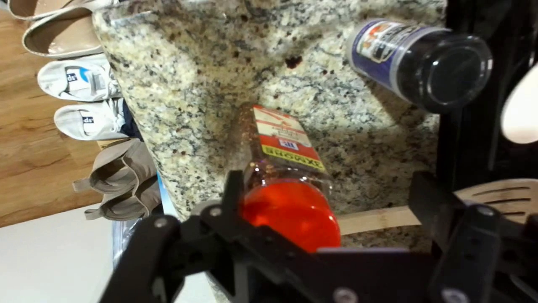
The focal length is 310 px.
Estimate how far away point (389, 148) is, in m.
0.315
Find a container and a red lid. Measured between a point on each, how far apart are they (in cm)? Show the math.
Container: at (430, 62), depth ≈ 16.3 cm
Red lid: at (284, 205), depth ≈ 14.3 cm
Gap in the image plane ≈ 10.6 cm
Depth gap = 16.3 - 14.3 = 2.0 cm
Total distance = sqrt(gap in the image plane^2 + depth gap^2) = sqrt(10.6^2 + 2.0^2) = 10.8 cm
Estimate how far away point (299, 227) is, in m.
0.145
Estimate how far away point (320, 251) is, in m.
0.098
